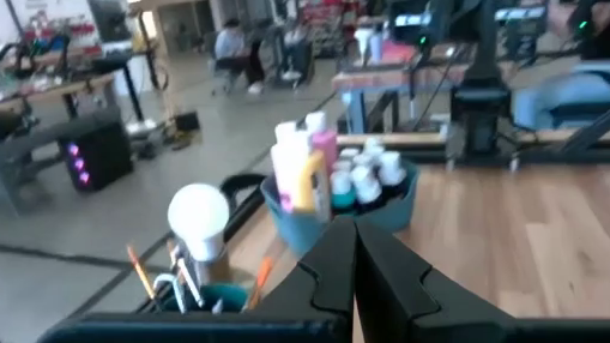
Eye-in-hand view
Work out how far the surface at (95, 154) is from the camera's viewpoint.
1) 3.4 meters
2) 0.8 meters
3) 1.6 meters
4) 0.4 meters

1

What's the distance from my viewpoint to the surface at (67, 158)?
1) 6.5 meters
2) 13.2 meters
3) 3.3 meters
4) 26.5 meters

3

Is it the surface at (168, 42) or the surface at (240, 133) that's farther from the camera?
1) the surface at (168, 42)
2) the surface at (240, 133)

1

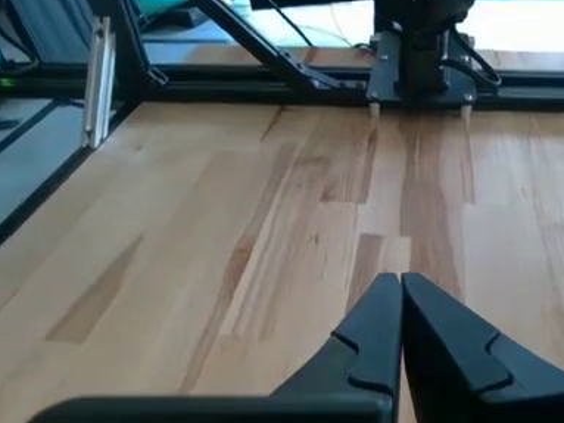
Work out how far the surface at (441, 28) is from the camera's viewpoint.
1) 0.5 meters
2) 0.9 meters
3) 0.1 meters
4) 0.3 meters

1

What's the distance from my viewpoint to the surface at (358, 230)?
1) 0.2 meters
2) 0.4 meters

2

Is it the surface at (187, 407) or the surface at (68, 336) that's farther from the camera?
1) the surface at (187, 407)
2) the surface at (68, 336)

2

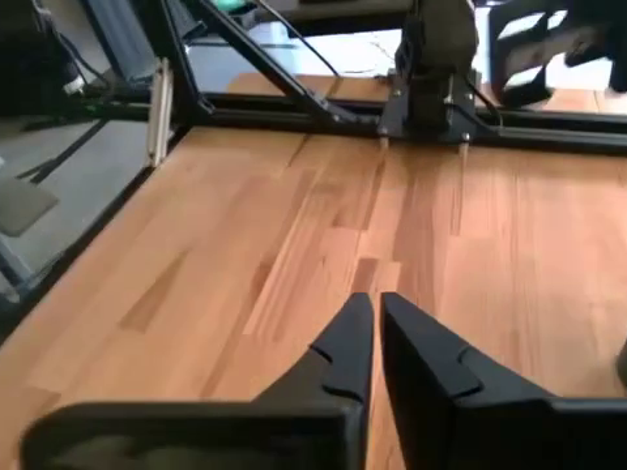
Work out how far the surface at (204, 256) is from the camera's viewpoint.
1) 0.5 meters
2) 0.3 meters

1

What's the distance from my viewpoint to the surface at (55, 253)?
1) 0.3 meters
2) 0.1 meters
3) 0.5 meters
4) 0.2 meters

3

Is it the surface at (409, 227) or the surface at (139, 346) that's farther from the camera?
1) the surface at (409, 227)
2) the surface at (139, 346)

1

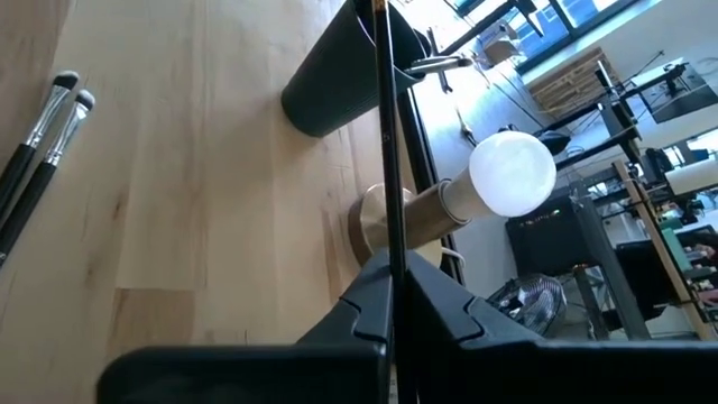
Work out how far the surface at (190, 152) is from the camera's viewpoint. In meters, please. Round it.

0.2 meters

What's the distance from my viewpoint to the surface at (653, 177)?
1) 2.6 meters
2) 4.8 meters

1

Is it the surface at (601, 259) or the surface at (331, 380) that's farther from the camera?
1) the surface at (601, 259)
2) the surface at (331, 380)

1

